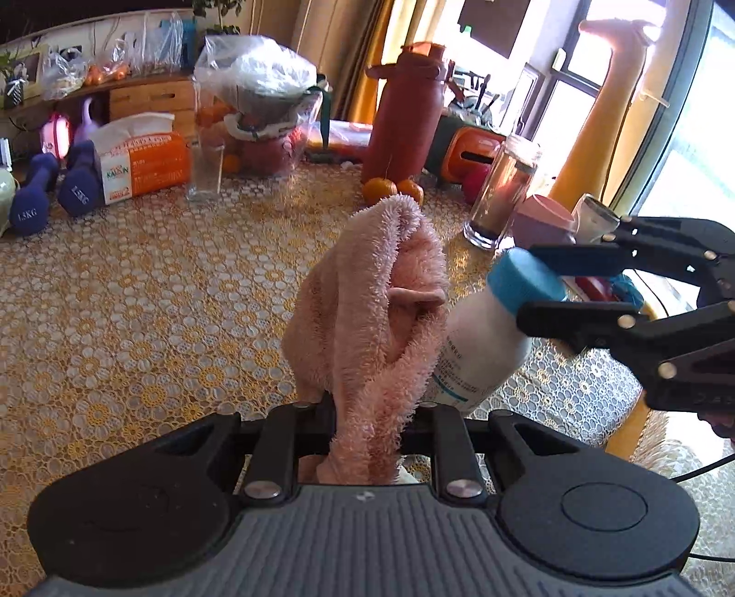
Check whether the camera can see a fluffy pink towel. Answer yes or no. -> Yes.
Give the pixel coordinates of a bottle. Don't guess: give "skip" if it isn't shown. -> (483, 354)
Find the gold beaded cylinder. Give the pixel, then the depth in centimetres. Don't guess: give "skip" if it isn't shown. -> skip
